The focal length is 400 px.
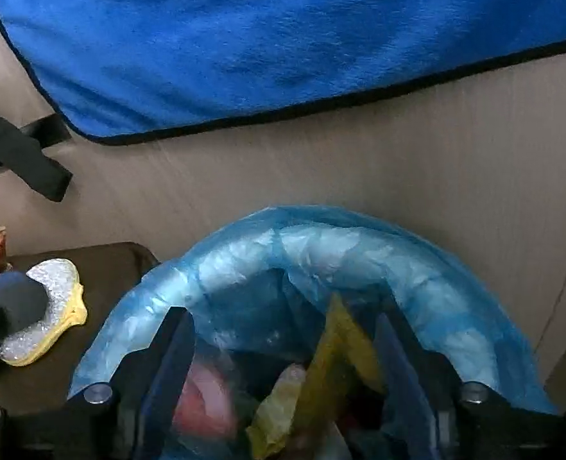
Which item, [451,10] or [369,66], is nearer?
[451,10]

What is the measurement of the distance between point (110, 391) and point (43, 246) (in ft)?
1.125

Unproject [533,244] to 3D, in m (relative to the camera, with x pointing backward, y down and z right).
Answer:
(-0.262, 0.013, 0.193)

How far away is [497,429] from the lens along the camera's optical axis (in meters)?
0.065

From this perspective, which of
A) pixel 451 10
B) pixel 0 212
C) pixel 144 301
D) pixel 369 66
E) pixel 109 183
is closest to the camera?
pixel 451 10

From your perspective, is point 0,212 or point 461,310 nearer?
point 461,310

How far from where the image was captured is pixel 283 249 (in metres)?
0.245

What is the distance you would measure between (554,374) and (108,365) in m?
0.518

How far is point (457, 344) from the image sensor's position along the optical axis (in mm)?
167

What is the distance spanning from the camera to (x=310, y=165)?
0.240 m

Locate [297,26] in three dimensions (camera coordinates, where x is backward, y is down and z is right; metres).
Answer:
(-0.166, -0.094, 0.007)

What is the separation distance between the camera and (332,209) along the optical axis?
0.836 ft

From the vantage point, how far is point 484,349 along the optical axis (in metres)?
0.159

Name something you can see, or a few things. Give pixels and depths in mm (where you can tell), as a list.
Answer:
- yellow packet (337, 356)
- low brown table (118, 260): 308 mm
- blue liner (413, 253): 210 mm

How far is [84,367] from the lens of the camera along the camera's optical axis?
8.34 inches

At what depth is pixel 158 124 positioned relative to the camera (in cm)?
21.5

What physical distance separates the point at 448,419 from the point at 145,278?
0.221 meters

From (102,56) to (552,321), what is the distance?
44.9cm
